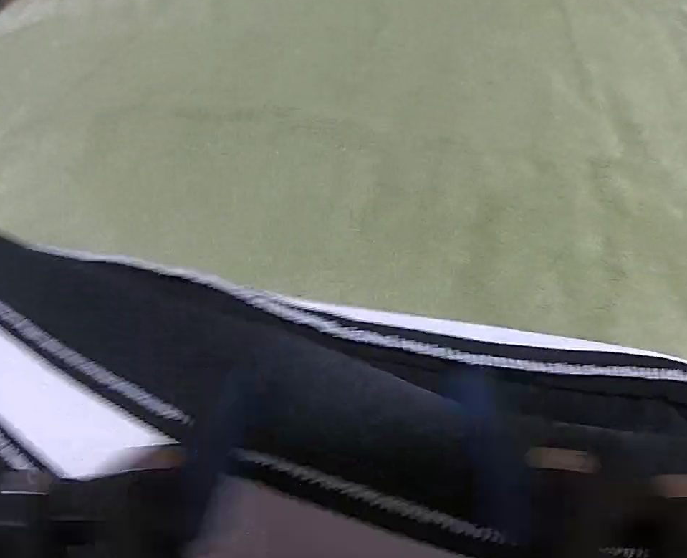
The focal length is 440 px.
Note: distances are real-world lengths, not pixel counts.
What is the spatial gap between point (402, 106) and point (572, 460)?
0.161 m

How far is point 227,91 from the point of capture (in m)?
0.206

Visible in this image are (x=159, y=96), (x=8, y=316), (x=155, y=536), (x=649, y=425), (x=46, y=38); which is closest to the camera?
(x=155, y=536)

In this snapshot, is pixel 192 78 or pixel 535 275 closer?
pixel 535 275

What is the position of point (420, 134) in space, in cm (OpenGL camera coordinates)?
(3.2, 6.0, -17.6)

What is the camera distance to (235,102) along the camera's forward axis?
0.656 feet

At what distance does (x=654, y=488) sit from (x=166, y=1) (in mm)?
405

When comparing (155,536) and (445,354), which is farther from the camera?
(445,354)

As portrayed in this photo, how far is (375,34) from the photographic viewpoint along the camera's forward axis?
0.220m

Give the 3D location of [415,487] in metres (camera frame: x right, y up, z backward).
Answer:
(0.018, -0.052, -0.100)

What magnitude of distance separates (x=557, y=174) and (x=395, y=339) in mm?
99

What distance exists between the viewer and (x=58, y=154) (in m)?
0.201

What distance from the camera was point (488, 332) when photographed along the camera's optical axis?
129 mm

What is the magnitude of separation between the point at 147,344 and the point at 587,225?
159 mm

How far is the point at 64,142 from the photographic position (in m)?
0.205

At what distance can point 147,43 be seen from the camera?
0.821ft

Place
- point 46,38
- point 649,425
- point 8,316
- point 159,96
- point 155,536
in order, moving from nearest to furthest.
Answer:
1. point 155,536
2. point 649,425
3. point 8,316
4. point 159,96
5. point 46,38

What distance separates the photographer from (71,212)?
0.177 m

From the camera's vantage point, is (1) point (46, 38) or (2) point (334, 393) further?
(1) point (46, 38)

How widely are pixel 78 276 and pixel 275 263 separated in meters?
0.075

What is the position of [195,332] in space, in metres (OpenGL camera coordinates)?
(-0.045, -0.017, -0.130)

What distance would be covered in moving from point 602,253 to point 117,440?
173mm

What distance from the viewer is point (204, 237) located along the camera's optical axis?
0.528 feet
